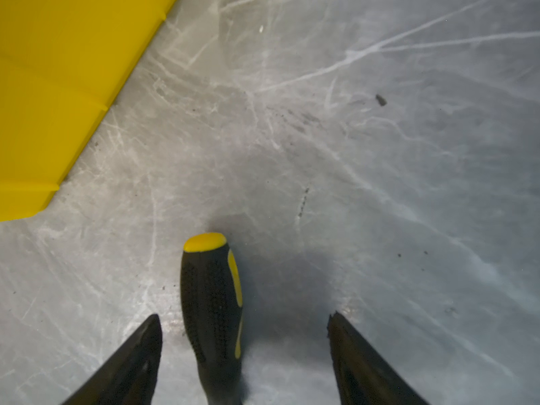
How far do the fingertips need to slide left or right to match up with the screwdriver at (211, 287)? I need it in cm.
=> 1.3 centimetres left to line up with the screwdriver at (211, 287).
